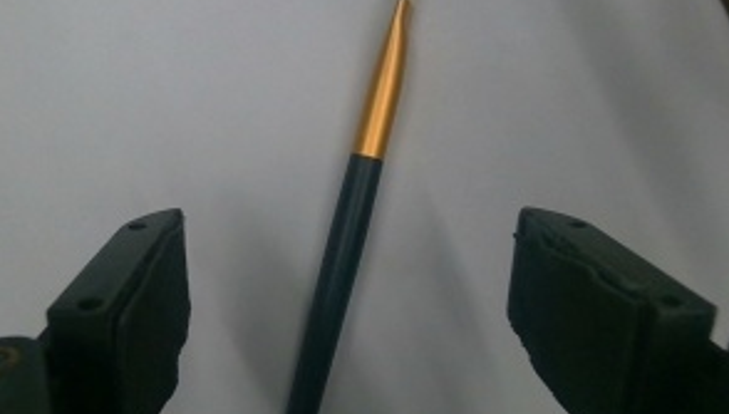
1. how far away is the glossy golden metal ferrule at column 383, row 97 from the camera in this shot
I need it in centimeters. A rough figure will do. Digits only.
12
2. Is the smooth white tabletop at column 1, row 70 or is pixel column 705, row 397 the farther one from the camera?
smooth white tabletop at column 1, row 70
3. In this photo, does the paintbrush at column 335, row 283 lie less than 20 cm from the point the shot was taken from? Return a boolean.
true
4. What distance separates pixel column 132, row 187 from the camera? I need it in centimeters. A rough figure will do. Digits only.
12
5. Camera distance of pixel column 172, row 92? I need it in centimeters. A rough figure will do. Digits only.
12
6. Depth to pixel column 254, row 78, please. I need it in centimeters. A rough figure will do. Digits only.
12
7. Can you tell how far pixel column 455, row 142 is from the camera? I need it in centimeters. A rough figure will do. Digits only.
13
